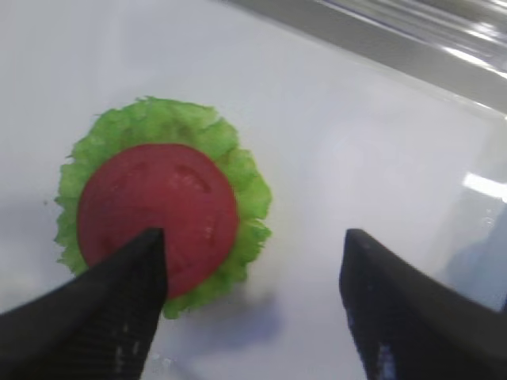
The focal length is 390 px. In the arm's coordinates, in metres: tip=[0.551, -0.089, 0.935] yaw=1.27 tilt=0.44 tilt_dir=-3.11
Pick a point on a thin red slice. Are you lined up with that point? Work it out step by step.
Thin red slice: at (168, 186)
Where the gripper would land: (280, 228)
Gap right in the picture ≈ -0.053 m
Gap up in the picture ≈ 0.023 m
Picture right, in the arm's axes = (cos(yaw), sin(yaw)) = (cos(1.27), sin(1.27)) = (0.296, 0.955)
Picture up, in the arm's axes = (-sin(yaw), cos(yaw)) = (-0.955, 0.296)
Move = gap right * picture right + gap up * picture up = -0.053 * (0.296, 0.955) + 0.023 * (-0.955, 0.296) = (-0.038, -0.044) m
New position = tip + move = (0.551, -0.089) + (-0.038, -0.044) = (0.513, -0.133) m
Distance to move = sqrt((-0.038)^2 + (-0.044)^2) = 0.058 m
Lined up (within 0.02 m)? 0.058 >= 0.02, so no
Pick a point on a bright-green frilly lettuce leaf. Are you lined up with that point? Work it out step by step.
Bright-green frilly lettuce leaf: at (154, 120)
Where the gripper would land: (280, 228)
Gap right in the picture ≈ -0.064 m
Gap up in the picture ≈ 0.059 m
Picture right, in the arm's axes = (cos(yaw), sin(yaw)) = (cos(1.27), sin(1.27)) = (0.296, 0.955)
Picture up, in the arm's axes = (-sin(yaw), cos(yaw)) = (-0.955, 0.296)
Move = gap right * picture right + gap up * picture up = -0.064 * (0.296, 0.955) + 0.059 * (-0.955, 0.296) = (-0.075, -0.044) m
New position = tip + move = (0.551, -0.089) + (-0.075, -0.044) = (0.476, -0.133) m
Distance to move = sqrt((-0.075)^2 + (-0.044)^2) = 0.087 m
Lined up (within 0.02 m)? 0.087 >= 0.02, so no
